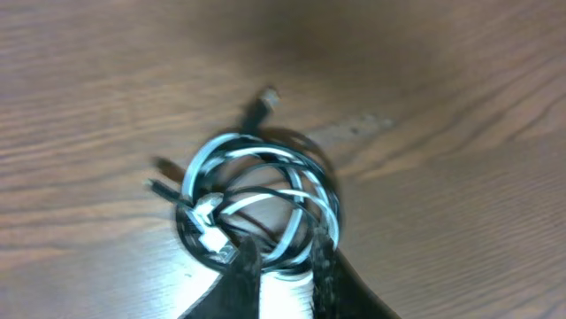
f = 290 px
**The point at (142,186) and the point at (536,244): which one is nearer to the camera? Answer in a sentence.**
The point at (142,186) is nearer.

**I want to know how far the point at (151,264) is from the camera. (in cm) Tell me briefly.**
Roughly 24.0 cm from the viewpoint.

**How far off is the point at (551,111) from whoever took this picture? (in cm) Tell me briefly.**
Somewhere near 26.3 cm.

**Distance of the point at (413,291) from the lens? (in cm) Tell me briefly.**
Roughly 26.3 cm from the viewpoint.

